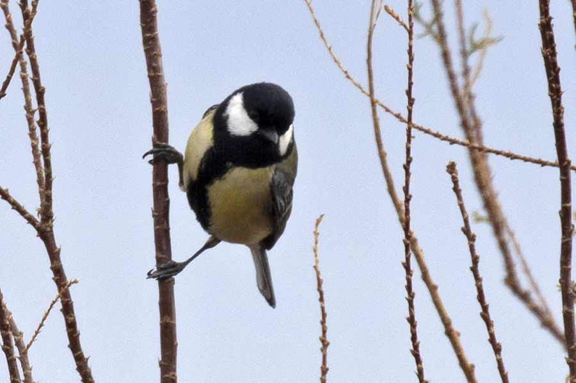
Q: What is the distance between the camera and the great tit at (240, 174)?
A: 547 mm
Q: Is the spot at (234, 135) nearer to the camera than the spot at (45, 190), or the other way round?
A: the spot at (45, 190)
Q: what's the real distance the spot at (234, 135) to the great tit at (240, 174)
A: 21 mm
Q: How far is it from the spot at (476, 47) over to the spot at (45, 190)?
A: 210 mm
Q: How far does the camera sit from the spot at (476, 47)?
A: 486 mm
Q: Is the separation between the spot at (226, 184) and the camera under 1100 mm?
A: yes
